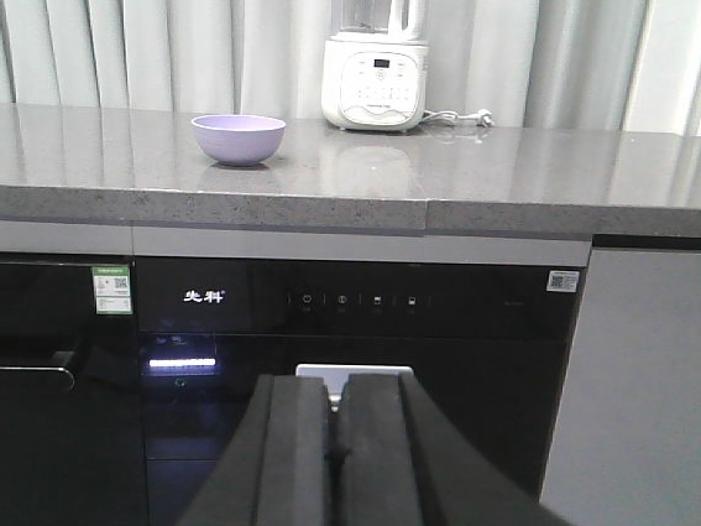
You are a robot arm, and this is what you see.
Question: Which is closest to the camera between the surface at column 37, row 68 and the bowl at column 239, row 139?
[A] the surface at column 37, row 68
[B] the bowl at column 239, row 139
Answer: B

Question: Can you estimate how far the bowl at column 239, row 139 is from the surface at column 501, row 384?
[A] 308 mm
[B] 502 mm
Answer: B

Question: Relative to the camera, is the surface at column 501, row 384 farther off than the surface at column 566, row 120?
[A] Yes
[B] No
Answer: B

